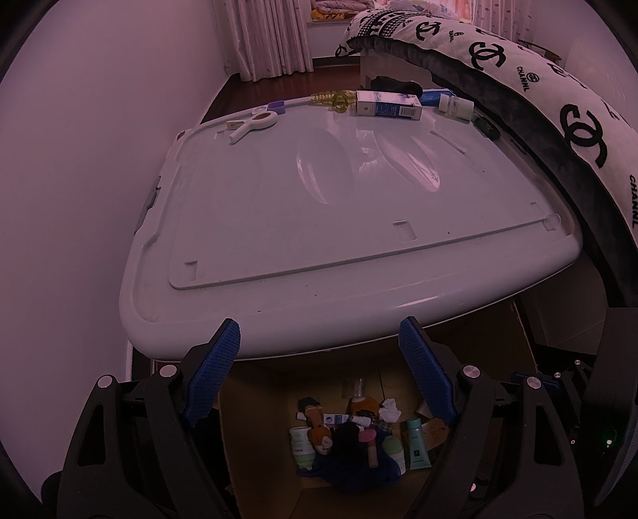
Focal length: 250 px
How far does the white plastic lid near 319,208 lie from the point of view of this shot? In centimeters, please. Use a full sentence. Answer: The depth of the white plastic lid near 319,208 is 26.2 cm.
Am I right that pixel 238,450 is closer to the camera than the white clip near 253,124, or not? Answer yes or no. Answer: yes
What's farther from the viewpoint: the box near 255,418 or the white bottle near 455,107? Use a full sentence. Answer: Between the box near 255,418 and the white bottle near 455,107, the one lying at greater depth is the white bottle.
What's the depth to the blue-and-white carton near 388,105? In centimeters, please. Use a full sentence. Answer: The blue-and-white carton near 388,105 lies at roughly 34.3 cm from the camera.
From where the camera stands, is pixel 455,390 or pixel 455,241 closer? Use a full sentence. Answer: Looking at pixel 455,390 and pixel 455,241, the camera sits closer to pixel 455,390.
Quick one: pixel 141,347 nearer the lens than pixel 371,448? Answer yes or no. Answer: yes
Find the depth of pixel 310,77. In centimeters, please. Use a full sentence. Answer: Measured from the camera, pixel 310,77 is 148.9 cm away.
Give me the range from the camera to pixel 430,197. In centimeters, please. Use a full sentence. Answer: Pixel 430,197 has a depth from the camera of 25.9 cm.
